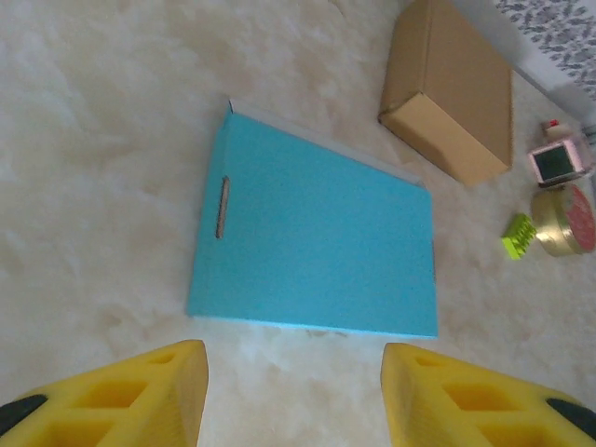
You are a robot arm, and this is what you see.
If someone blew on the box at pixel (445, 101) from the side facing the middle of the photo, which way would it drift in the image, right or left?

right

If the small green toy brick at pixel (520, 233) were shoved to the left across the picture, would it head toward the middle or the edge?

the middle

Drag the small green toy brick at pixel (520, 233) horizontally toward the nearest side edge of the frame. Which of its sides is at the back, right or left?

left

